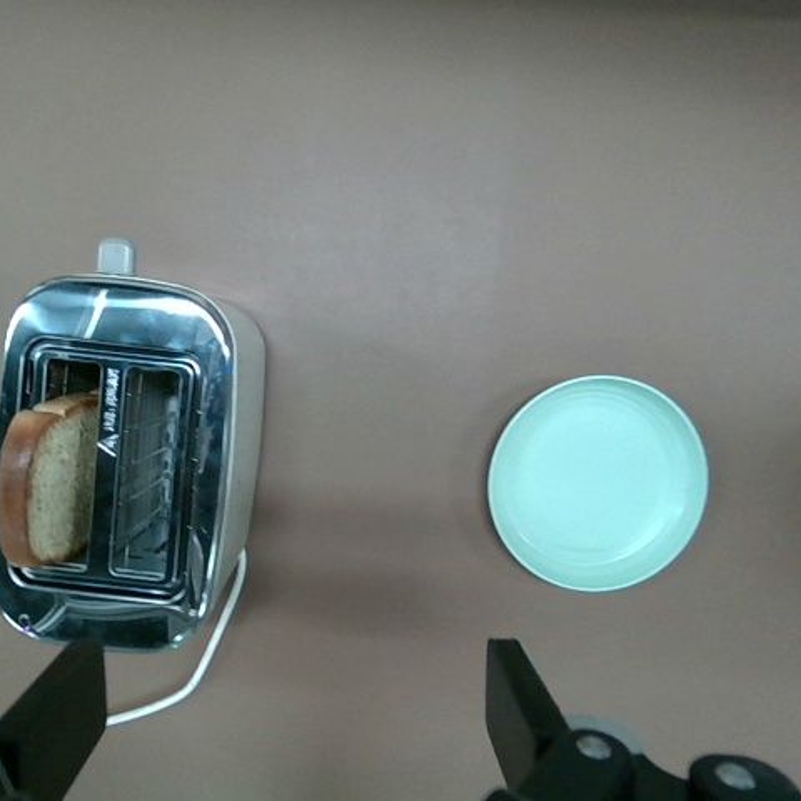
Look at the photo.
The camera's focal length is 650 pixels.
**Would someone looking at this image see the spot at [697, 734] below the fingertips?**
Yes.

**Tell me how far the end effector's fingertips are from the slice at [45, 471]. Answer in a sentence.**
From the fingertips, the distance to the slice at [45, 471] comes to 287 millimeters.

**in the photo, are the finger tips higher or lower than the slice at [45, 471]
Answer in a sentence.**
The finger tips are lower in the photo.

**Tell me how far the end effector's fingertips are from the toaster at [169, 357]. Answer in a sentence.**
From the fingertips, the distance to the toaster at [169, 357] comes to 286 millimeters.

